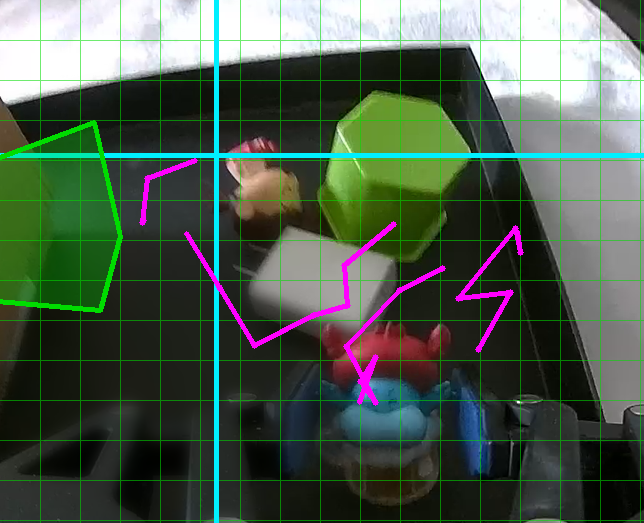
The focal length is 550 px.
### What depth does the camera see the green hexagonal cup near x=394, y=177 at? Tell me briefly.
That's 17.8 cm.

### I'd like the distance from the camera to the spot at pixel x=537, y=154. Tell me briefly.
Somewhere near 23.9 cm.

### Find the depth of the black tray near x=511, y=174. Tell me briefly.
It's roughly 20.4 cm from the lens.

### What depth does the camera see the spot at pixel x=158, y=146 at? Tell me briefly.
27.4 cm or so.

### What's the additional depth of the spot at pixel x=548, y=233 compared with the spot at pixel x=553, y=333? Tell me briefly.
About 4.0 cm.

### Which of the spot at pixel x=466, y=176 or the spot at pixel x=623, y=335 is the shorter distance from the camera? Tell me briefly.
The spot at pixel x=623, y=335, I think.

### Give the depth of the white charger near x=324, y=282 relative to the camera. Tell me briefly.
It's about 18.9 cm away.

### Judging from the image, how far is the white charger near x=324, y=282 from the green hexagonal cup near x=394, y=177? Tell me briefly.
Roughly 4.3 cm.

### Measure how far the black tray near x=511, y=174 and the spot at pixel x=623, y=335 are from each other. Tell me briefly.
~7.6 cm

